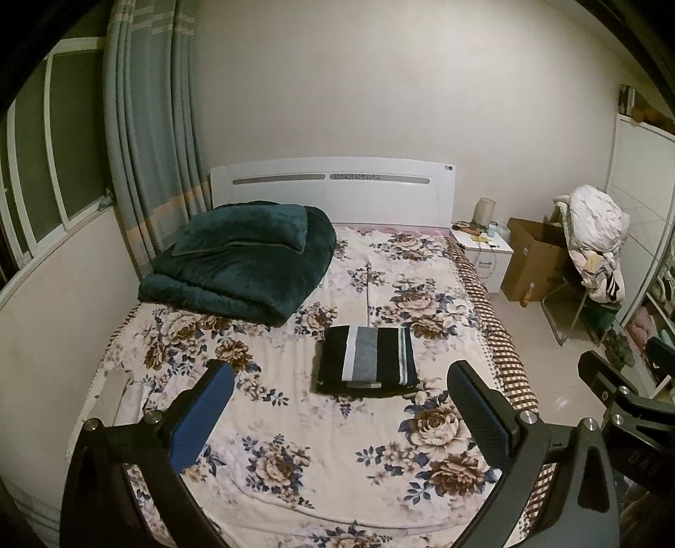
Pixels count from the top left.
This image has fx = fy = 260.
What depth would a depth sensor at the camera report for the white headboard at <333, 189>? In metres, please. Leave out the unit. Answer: 1.70
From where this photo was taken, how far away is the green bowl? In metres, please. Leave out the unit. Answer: No green bowl in view.
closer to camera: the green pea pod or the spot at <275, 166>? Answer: Not in frame.
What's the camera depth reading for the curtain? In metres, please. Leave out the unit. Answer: 0.98
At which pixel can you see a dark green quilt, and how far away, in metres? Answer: <240, 269>, 1.01 m
